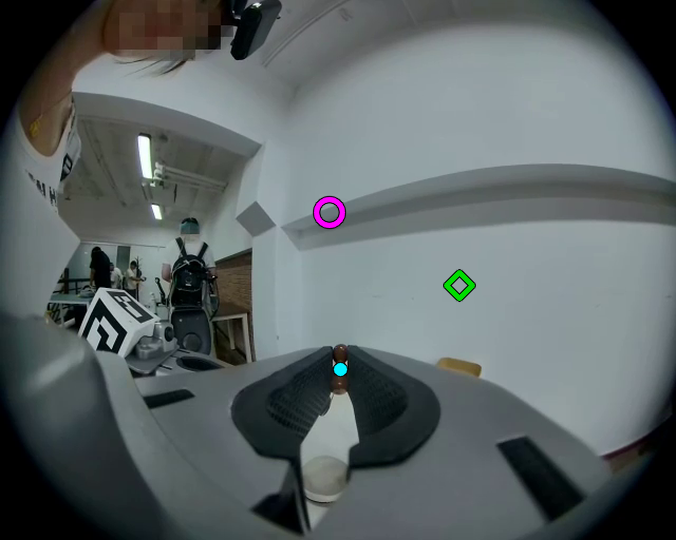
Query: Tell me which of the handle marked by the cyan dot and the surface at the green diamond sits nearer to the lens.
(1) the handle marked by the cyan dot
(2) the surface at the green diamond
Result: 1
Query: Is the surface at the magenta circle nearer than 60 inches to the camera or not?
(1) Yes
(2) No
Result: 1
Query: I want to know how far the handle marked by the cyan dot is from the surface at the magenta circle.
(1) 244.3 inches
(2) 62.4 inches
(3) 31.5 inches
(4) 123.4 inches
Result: 3
